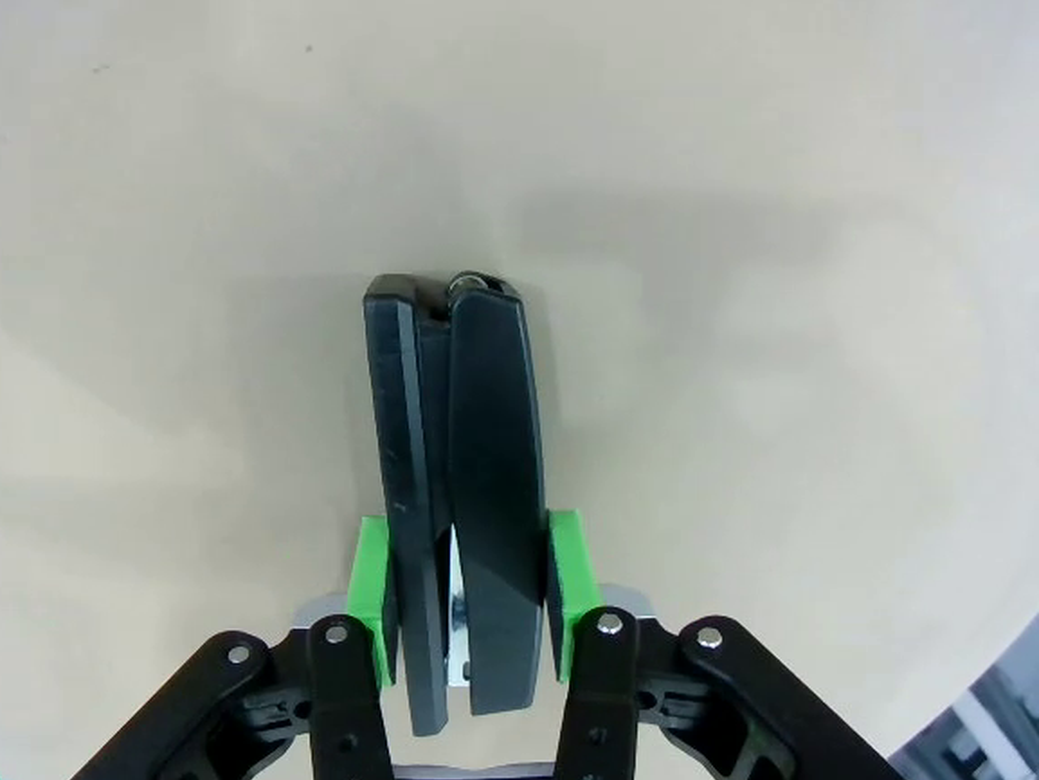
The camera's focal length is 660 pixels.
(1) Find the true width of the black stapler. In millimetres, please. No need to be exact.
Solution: approx. 32 millimetres
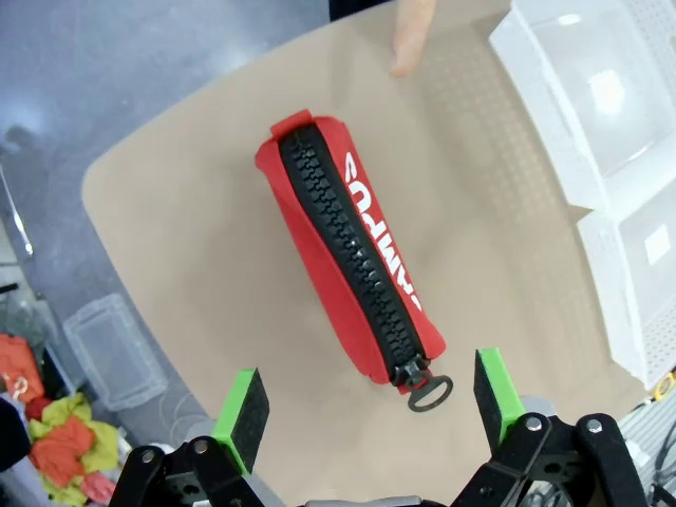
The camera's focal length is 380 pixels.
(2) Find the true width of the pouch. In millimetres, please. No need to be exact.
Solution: approx. 73 millimetres
